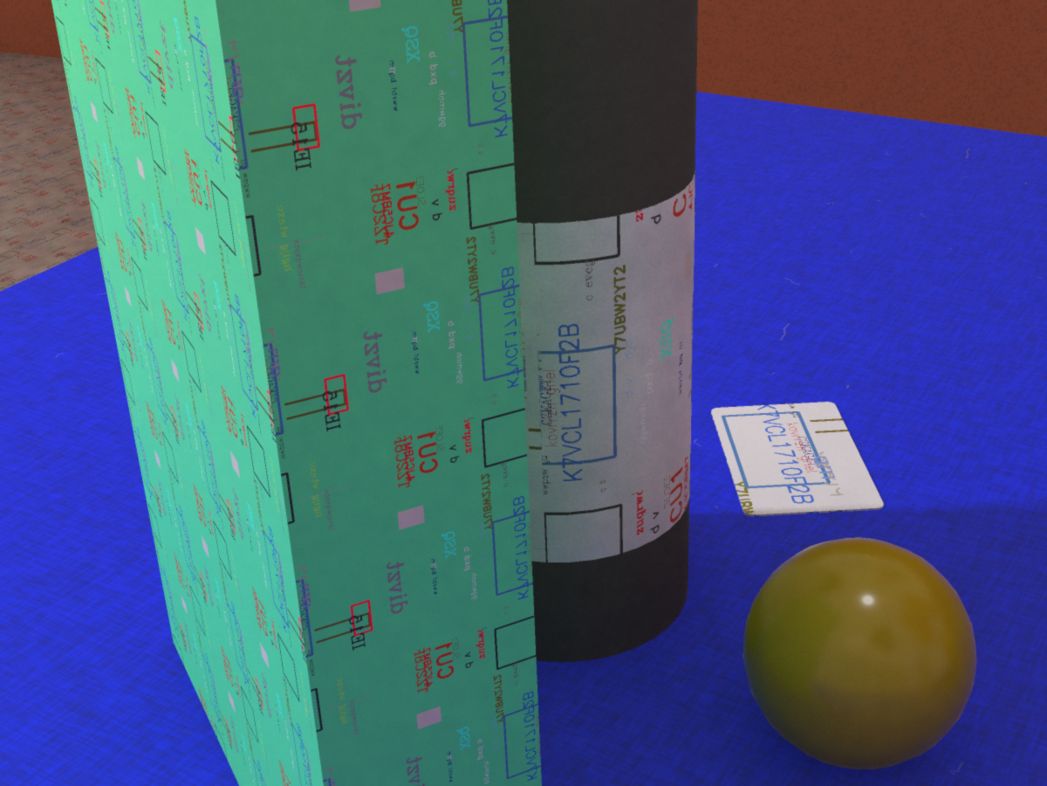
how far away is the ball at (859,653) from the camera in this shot Approximately 392 mm
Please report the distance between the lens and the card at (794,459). Approximately 586 mm
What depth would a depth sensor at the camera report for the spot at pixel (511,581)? Approximately 311 mm
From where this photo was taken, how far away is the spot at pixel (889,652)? Approximately 391 mm
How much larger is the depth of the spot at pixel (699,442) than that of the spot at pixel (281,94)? Approximately 359 mm
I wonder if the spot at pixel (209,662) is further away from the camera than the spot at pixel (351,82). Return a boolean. True
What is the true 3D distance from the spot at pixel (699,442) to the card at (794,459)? Approximately 41 mm
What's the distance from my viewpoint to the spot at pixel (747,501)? Approximately 559 mm
